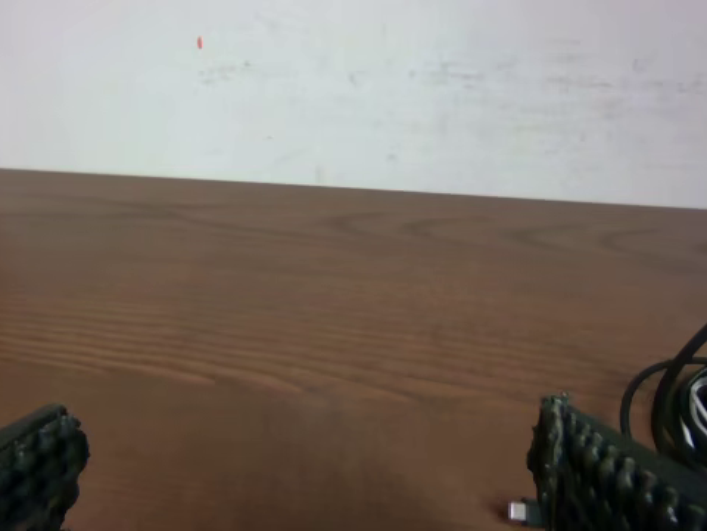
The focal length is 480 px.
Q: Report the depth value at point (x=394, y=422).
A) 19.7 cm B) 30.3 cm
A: B
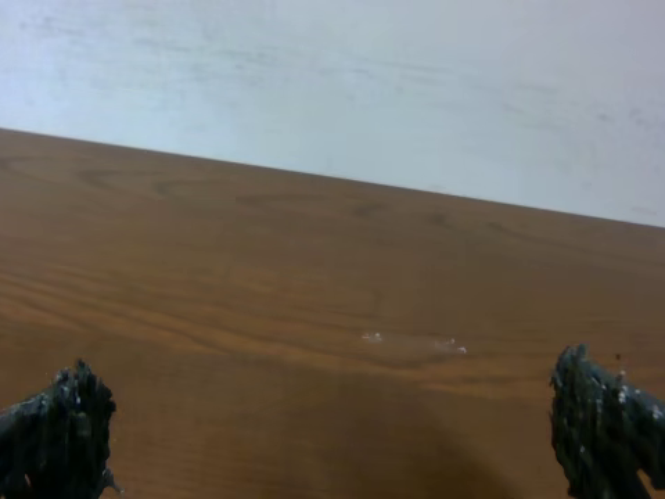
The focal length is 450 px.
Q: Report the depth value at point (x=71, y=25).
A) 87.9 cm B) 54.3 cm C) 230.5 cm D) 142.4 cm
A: B
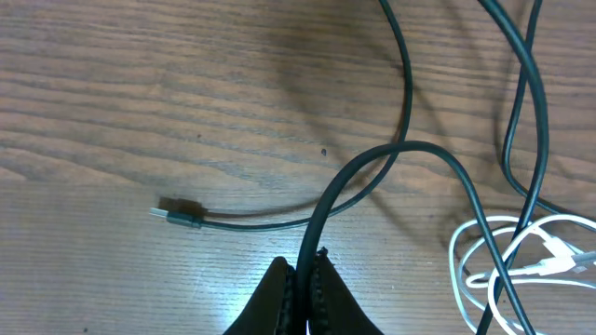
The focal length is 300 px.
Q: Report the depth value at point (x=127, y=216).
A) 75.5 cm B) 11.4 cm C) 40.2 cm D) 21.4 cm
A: D
